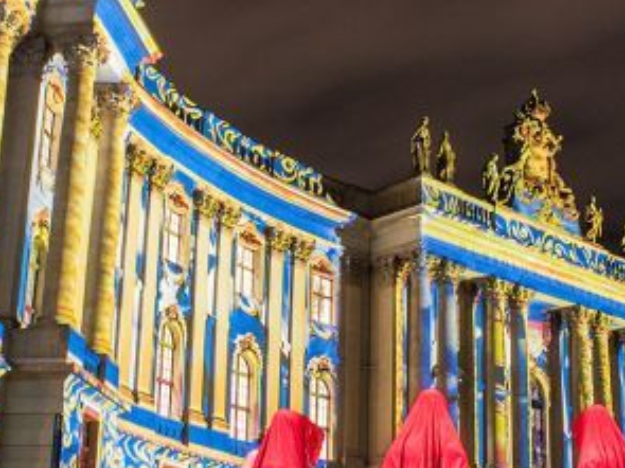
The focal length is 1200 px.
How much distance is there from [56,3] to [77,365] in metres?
8.47

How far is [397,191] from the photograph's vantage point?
4240 centimetres

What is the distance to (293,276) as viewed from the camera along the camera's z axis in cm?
3922

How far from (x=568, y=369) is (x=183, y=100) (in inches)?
767

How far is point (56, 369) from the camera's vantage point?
2497 cm

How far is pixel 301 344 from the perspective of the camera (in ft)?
126

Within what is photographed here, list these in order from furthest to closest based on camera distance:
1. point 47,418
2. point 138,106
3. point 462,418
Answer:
1. point 462,418
2. point 138,106
3. point 47,418

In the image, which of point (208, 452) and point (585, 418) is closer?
point (585, 418)

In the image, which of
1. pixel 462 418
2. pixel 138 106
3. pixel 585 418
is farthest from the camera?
pixel 462 418

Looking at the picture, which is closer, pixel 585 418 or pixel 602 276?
pixel 585 418

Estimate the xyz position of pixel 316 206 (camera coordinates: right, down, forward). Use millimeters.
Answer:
(162, -913, 40209)

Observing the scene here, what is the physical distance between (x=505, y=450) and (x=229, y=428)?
11065 mm

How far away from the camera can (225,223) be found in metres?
36.9

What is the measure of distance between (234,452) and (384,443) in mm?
6015

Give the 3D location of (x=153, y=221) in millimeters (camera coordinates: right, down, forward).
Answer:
(-4335, -345, 33436)

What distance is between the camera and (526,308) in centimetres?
4424

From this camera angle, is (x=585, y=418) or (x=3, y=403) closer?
(x=585, y=418)

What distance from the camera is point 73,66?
1097 inches

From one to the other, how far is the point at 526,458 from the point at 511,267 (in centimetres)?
695

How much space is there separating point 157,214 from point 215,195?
3214 millimetres

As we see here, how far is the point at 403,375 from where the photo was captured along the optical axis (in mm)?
39721

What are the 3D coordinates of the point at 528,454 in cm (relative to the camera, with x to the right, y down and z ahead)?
(770, 785, 4243)

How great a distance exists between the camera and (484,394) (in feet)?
137
